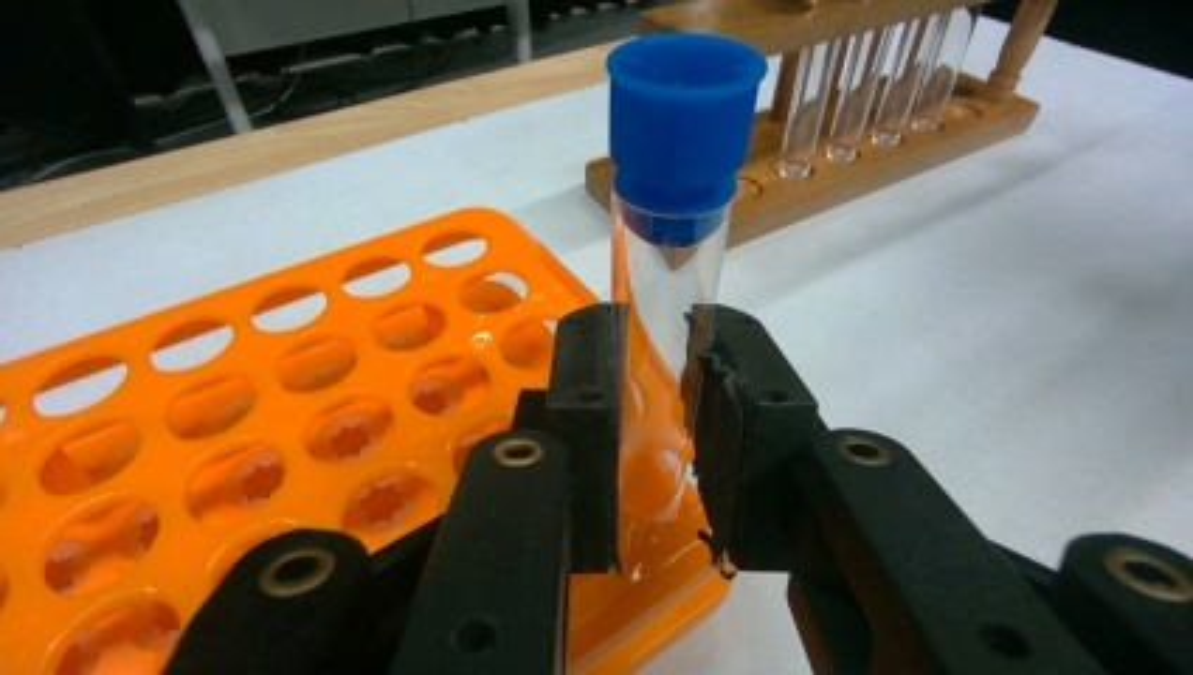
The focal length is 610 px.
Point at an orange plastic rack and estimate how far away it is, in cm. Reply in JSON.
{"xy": [279, 409], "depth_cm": 12.9}
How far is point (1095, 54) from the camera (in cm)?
40.5
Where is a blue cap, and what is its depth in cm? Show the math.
Location: (685, 77)
Opposite edges: (686, 35), (686, 212)
Size in pixels = 212 - 35 = 177 px
Real size ≈ 1.6 cm
Depth = focal length * real size / size in pixels = 610 * 1.6 / 177 = 5.5 cm
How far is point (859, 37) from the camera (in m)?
0.243
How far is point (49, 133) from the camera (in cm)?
137.7
